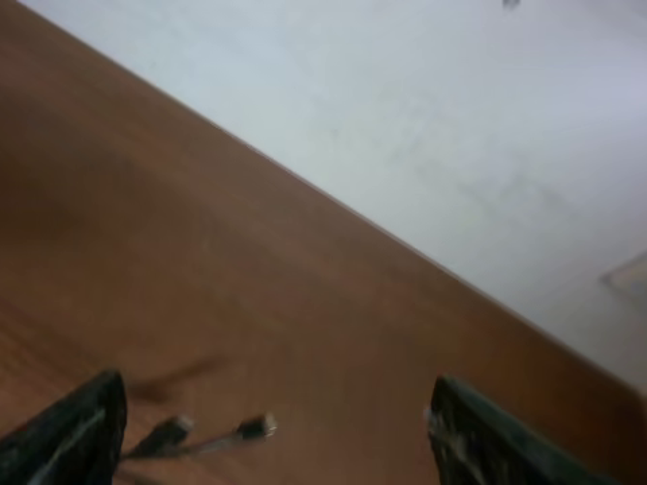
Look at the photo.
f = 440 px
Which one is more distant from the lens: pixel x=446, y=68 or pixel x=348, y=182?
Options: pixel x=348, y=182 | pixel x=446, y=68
pixel x=348, y=182
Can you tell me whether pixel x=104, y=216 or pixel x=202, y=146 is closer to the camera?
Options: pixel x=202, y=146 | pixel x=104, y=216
pixel x=104, y=216
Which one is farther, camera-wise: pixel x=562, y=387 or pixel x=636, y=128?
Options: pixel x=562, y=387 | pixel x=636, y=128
pixel x=562, y=387
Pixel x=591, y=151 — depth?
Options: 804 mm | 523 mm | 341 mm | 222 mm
523 mm
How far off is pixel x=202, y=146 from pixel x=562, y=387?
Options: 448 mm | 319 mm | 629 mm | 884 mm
629 mm
